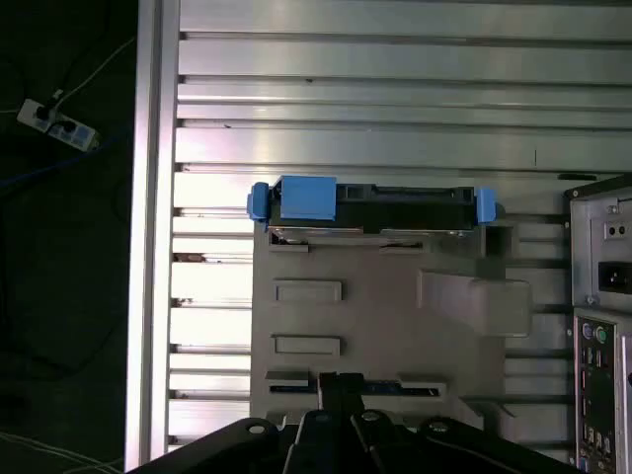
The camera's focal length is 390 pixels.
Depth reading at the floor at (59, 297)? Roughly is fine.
Roughly 1175mm.
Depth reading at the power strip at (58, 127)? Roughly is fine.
Roughly 1165mm.
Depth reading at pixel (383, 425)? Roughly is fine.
Roughly 110mm.
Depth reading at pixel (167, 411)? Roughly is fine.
Roughly 342mm.
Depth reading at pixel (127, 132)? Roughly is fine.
Roughly 1195mm.
